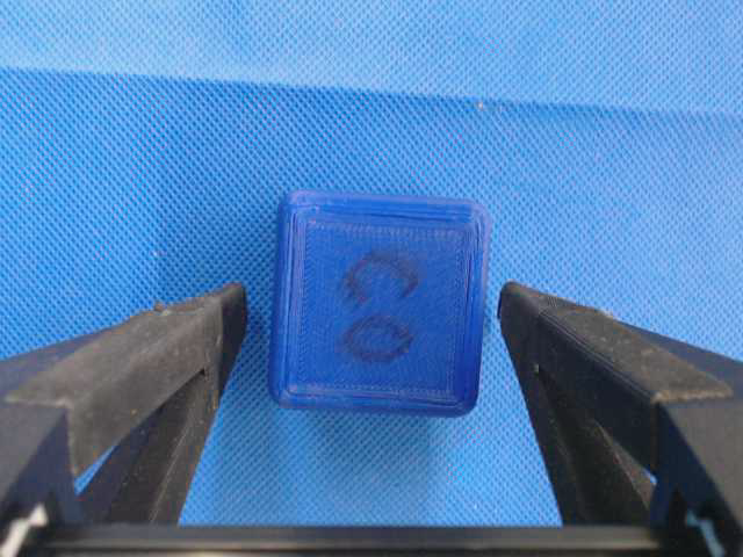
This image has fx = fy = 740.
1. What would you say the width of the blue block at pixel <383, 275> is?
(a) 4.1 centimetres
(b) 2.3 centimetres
a
